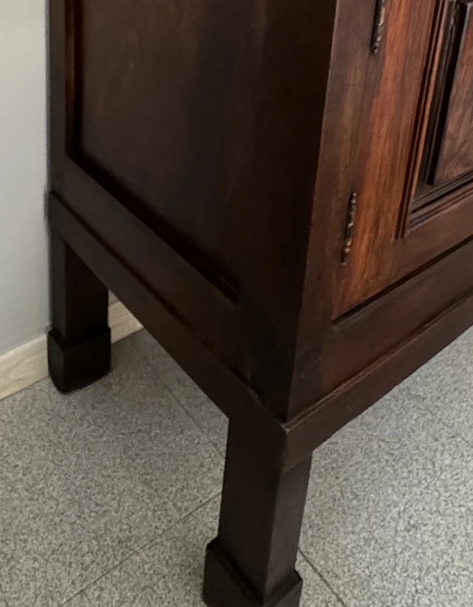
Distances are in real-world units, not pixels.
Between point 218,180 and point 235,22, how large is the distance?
15 cm

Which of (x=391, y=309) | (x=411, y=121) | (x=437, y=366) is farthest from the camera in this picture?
(x=437, y=366)

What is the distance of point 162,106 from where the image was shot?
763 millimetres

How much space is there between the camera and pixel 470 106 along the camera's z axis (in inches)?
27.4

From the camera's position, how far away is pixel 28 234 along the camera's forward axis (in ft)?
3.55

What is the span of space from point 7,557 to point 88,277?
1.17ft

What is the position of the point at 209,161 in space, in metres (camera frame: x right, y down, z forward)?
(-0.02, -0.13, 0.71)

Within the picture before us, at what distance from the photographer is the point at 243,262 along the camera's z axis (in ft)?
2.29

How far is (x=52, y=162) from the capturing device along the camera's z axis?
3.38 ft

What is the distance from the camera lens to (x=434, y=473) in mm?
1101

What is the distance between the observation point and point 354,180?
61 centimetres

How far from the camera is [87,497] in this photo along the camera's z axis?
1.05 metres

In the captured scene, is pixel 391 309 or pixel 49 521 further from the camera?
pixel 49 521

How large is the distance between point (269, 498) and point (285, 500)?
0.02 metres

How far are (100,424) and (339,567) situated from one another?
0.40 meters

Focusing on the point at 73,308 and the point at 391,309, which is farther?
the point at 73,308

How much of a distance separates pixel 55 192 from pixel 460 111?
0.57 metres

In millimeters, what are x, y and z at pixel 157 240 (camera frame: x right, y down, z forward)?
(-82, -68, 819)

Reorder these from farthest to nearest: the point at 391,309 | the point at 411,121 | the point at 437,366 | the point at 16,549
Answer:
the point at 437,366 > the point at 16,549 > the point at 391,309 > the point at 411,121

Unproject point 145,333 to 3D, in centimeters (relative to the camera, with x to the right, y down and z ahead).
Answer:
(-15, 5, 130)

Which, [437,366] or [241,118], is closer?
[241,118]

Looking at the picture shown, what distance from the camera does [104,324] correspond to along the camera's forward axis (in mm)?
1180

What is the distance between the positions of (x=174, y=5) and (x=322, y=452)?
683mm
